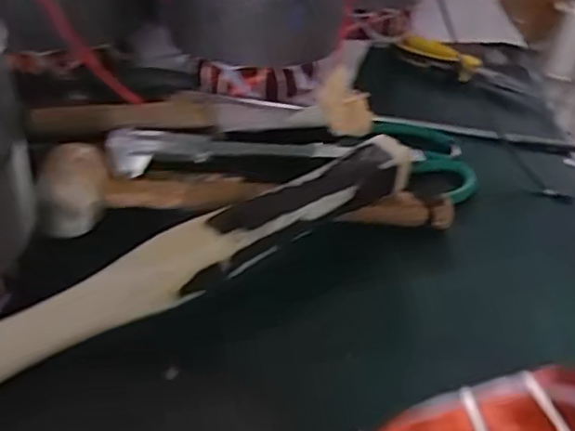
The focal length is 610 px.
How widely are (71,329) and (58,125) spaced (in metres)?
0.187

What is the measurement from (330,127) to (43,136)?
21.6 centimetres

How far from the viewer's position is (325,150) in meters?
0.446

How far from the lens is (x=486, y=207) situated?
17.20 inches

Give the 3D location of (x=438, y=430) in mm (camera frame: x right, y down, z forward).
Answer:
(31, 45, 126)

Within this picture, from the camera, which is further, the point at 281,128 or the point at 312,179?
the point at 281,128

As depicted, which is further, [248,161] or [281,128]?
[281,128]

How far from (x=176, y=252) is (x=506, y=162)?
0.297 m

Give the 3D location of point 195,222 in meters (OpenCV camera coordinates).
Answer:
(-0.049, 0.004, 0.328)

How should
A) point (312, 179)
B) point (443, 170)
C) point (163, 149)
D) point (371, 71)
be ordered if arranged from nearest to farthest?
1. point (312, 179)
2. point (163, 149)
3. point (443, 170)
4. point (371, 71)

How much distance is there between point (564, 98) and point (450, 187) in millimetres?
2239

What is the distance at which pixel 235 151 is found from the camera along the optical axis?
429mm

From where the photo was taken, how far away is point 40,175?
0.345 metres

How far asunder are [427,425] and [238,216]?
219 millimetres

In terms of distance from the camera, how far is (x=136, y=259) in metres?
0.304

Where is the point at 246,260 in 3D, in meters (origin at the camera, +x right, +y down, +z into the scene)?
(-0.022, 0.024, 0.331)

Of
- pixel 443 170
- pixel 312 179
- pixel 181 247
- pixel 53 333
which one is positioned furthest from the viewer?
pixel 443 170

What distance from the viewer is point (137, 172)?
0.387 meters

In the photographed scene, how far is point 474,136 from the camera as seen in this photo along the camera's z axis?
523 millimetres

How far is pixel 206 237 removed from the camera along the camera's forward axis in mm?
320

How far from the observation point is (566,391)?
0.421 feet

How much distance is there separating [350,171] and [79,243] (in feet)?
0.557
